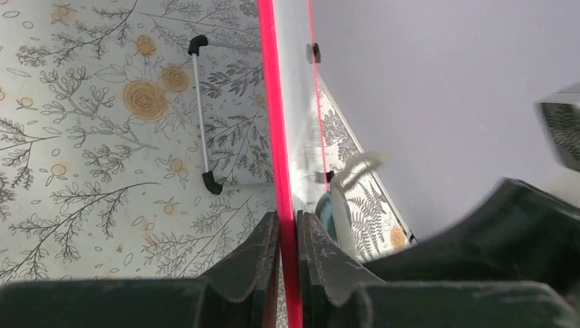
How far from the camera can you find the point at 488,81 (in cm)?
45.7

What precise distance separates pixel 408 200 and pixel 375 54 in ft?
0.870

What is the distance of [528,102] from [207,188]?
1.363 feet

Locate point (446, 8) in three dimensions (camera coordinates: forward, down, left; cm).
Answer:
(43.7, -19.4, -19.5)

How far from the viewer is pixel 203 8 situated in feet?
1.312

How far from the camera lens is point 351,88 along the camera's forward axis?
558 millimetres

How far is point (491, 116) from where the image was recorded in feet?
1.568

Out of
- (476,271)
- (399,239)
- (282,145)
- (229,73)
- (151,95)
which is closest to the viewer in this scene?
(282,145)

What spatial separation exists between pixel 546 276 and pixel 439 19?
38.3cm

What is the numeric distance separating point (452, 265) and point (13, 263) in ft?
0.908

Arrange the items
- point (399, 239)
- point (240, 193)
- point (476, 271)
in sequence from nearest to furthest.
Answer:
point (476, 271)
point (240, 193)
point (399, 239)

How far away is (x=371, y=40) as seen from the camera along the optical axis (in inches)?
19.88

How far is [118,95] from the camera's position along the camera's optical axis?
1.025 feet

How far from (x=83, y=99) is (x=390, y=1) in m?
0.384

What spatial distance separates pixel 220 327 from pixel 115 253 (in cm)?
27.2

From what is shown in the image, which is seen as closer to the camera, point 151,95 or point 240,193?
point 151,95

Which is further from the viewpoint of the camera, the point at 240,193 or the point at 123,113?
the point at 240,193

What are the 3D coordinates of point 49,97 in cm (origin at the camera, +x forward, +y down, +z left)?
(27.7, -5.2, 18.7)

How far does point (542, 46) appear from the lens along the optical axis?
406 millimetres

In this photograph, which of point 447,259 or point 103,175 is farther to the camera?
point 103,175

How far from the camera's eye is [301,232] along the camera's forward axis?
4.67 inches

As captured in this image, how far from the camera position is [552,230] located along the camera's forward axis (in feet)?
0.501

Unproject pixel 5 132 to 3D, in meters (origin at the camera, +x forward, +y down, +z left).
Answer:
(0.253, -0.022, 0.203)
